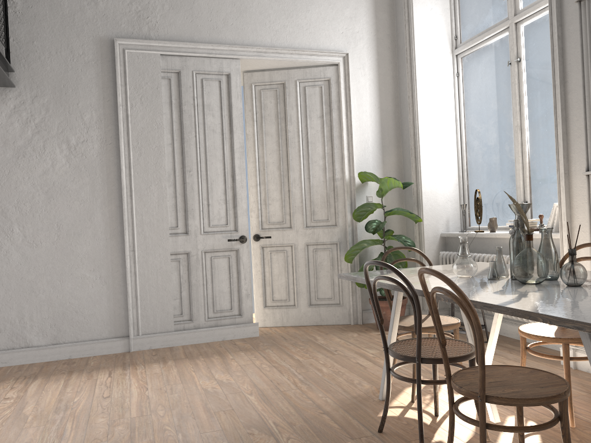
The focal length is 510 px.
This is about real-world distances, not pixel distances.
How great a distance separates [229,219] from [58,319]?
182 cm

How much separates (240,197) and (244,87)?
51.2 inches

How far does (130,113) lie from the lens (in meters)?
4.84

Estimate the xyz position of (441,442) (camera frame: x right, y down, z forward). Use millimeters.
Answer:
(721, 1070, 2532)

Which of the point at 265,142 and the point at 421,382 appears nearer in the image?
the point at 421,382

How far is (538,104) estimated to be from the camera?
449cm

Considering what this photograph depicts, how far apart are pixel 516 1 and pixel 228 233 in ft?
11.3

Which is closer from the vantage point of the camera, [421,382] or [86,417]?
[421,382]

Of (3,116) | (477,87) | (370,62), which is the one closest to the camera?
(3,116)

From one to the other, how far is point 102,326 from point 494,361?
3.40 m

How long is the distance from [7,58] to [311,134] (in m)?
2.93

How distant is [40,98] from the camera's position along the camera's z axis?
460 cm

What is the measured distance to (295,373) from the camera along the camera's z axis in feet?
12.5

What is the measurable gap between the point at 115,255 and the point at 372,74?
3.30 metres

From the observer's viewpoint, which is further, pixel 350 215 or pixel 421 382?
pixel 350 215

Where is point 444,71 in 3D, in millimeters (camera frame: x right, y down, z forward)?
(1594, -1660, 5490)

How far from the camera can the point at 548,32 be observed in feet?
14.2

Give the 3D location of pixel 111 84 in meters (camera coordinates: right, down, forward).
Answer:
(-1.72, -1.32, 4.79)

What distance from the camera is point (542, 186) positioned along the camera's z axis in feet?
14.7

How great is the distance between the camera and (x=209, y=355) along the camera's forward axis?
4488 millimetres

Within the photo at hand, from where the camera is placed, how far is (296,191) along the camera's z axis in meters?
5.57

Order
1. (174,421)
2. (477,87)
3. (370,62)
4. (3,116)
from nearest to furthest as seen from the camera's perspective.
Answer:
1. (174,421)
2. (3,116)
3. (477,87)
4. (370,62)

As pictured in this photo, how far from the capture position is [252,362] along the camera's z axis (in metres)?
4.19
